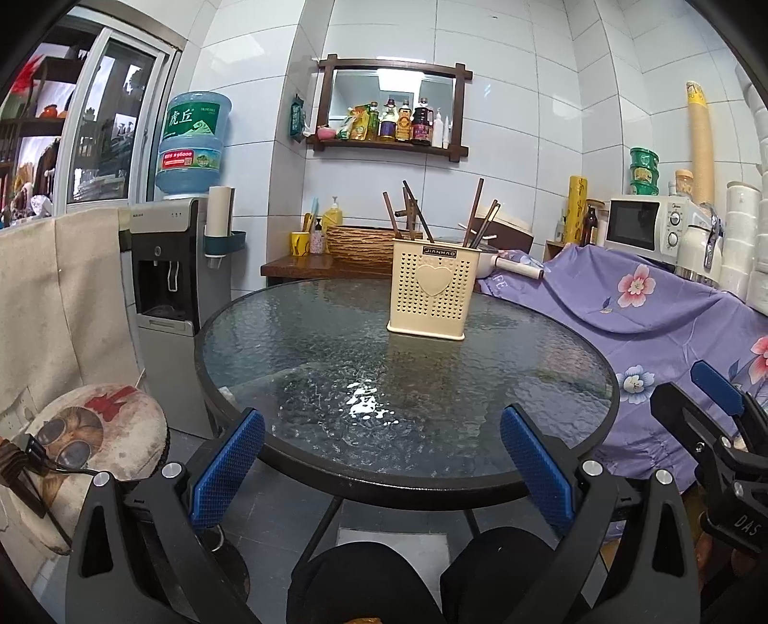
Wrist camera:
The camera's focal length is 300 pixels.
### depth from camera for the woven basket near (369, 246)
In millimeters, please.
Around 999mm

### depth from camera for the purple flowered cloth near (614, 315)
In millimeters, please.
Around 727mm

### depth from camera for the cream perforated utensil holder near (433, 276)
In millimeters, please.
Around 458mm

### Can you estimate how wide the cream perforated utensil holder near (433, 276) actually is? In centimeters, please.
Around 13.1cm

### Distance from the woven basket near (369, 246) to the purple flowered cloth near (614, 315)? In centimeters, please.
Around 86.7cm

